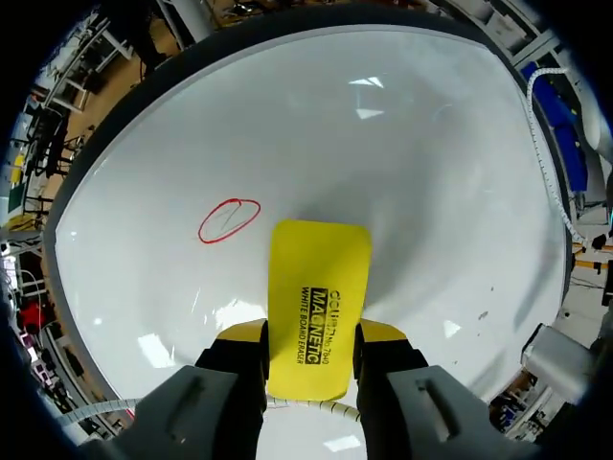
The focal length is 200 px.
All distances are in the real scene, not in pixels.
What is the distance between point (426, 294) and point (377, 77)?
7.21 inches

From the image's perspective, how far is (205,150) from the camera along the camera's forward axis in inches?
5.02

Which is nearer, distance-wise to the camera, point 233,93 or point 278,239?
point 278,239

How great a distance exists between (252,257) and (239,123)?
0.10 m

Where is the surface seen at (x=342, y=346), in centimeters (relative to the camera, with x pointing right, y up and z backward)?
(1.6, -5.8, -9.3)

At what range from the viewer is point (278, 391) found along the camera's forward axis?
9.1 cm

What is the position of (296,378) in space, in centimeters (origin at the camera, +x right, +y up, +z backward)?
(-0.9, -8.0, -9.2)

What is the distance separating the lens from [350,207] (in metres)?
0.13

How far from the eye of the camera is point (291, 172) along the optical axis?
12.9cm

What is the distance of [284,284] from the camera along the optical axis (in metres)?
0.09

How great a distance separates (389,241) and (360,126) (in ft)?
0.28

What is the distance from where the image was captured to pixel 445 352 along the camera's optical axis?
0.14 m

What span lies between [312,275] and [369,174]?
80 millimetres

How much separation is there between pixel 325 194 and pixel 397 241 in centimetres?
5.9

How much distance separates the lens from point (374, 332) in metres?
0.09

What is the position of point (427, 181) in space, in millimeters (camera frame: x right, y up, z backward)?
(87, 40, -130)

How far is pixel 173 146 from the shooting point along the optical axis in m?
0.13

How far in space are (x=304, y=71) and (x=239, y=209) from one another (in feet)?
0.41

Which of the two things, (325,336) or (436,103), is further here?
(436,103)

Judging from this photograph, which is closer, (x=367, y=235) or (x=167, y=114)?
(x=367, y=235)

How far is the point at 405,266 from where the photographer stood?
0.13 metres
